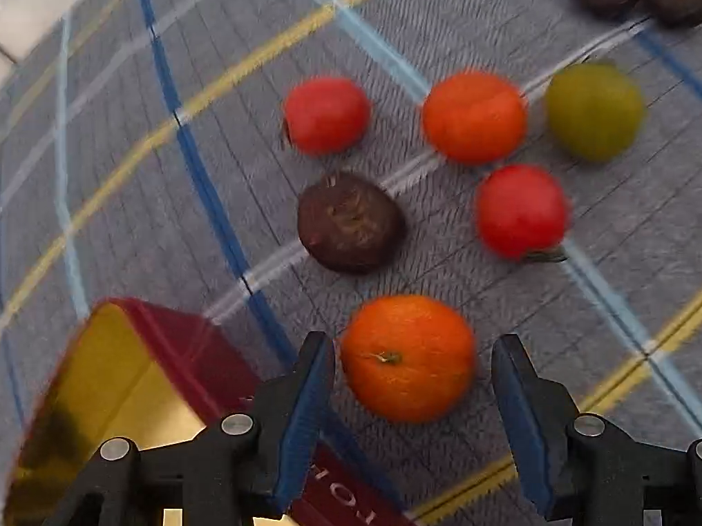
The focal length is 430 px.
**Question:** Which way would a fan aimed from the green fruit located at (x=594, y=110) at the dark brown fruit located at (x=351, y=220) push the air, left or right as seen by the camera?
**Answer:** left

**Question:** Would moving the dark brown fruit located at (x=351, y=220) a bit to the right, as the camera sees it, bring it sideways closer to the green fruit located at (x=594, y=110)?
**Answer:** yes

